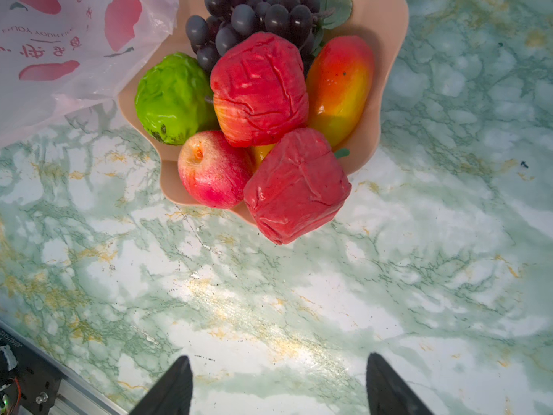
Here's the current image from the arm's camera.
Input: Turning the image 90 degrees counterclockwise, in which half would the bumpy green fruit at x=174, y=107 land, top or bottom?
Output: bottom
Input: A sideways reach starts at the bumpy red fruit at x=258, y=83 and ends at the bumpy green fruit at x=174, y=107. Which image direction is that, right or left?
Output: left
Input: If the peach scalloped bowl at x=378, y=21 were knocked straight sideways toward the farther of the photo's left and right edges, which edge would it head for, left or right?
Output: left
